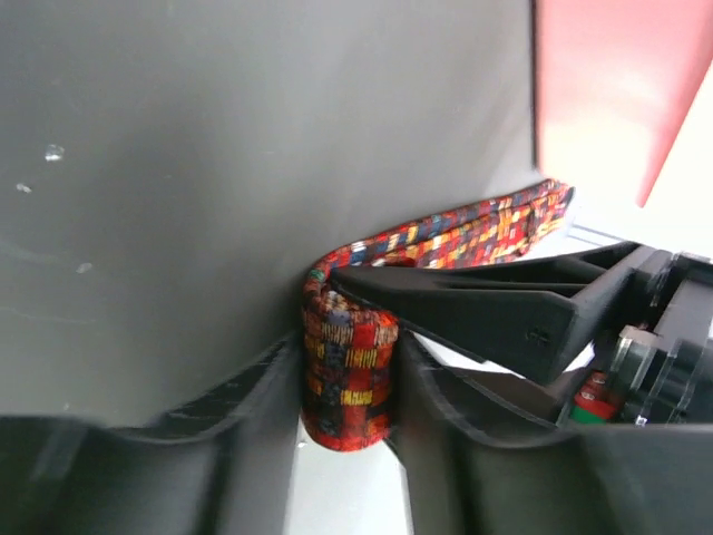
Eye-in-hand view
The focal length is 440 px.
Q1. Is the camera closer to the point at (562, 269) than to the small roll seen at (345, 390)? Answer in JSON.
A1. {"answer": false}

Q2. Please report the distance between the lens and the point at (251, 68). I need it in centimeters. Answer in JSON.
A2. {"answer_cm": 9.5}

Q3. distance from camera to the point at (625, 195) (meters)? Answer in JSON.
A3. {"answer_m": 0.300}

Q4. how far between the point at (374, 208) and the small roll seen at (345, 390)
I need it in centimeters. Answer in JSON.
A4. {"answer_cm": 7.0}

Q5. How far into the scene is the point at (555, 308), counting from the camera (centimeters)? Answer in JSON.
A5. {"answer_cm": 10.2}

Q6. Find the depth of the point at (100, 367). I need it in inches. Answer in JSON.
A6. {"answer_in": 3.6}

